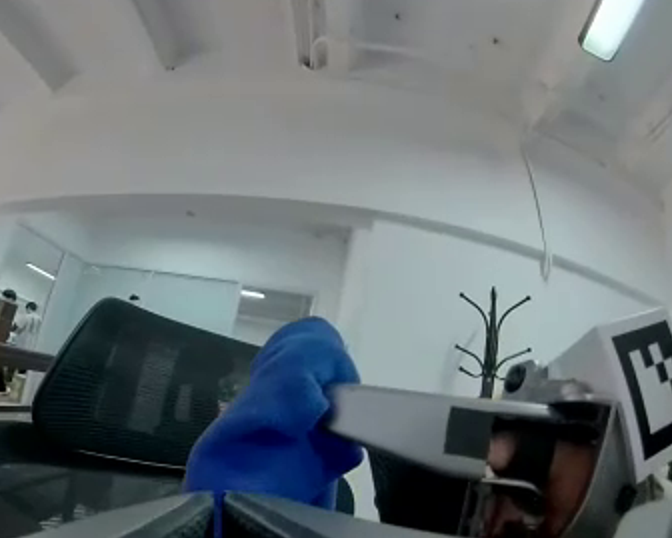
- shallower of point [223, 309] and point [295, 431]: Point [295, 431].
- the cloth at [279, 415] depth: 0.12 metres.
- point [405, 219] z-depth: 1.81 metres.
